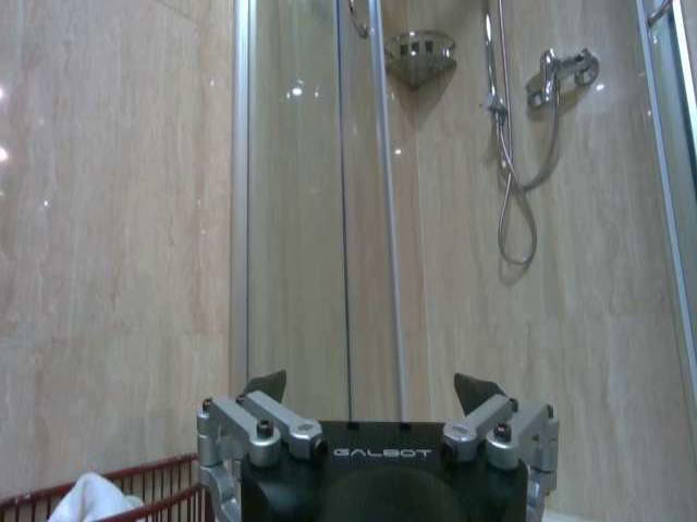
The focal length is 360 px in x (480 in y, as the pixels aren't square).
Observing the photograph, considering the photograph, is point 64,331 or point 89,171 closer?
point 64,331

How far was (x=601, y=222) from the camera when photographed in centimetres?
108.1

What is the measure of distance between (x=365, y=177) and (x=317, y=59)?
0.849ft

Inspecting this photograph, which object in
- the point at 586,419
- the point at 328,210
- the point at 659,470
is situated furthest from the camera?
the point at 586,419

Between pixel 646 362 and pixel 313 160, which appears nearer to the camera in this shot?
pixel 313 160

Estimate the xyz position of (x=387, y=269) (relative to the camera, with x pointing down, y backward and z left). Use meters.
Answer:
(0.008, -0.611, -0.053)

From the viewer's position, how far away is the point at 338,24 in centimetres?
70.5

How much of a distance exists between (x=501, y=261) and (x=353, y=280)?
82.6cm

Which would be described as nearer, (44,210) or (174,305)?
(44,210)

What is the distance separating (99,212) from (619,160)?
1.374m

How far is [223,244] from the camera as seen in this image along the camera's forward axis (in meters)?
0.871

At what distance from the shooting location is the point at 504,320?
1238mm

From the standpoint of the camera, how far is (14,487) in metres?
0.568

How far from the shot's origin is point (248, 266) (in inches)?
34.09

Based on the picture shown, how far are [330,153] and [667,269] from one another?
3.054ft

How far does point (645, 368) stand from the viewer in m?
0.972

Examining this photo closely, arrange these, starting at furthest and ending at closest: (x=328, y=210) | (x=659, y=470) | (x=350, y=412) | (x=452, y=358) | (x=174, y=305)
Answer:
(x=452, y=358) → (x=659, y=470) → (x=174, y=305) → (x=328, y=210) → (x=350, y=412)

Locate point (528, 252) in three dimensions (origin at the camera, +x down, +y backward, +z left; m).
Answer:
(-0.027, -1.212, -0.595)

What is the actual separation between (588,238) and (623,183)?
0.493ft

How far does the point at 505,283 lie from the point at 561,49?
2.068ft

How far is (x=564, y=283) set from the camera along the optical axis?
113.0cm

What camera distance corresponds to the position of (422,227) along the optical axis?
1.496m

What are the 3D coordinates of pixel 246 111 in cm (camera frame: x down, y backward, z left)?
(-30.4, -93.1, 29.4)
